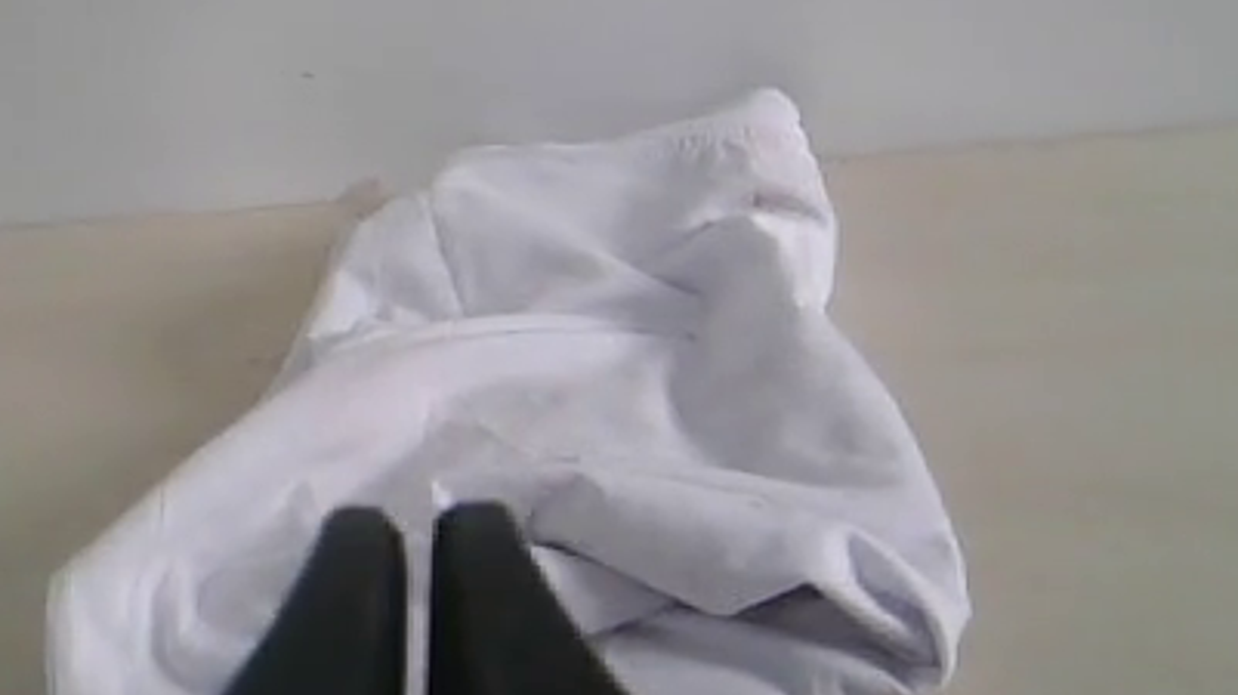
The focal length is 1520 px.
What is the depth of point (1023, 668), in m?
0.390
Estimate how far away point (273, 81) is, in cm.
71.1
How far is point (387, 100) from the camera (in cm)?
70.3
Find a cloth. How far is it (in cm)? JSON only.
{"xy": [578, 338], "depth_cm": 51.9}
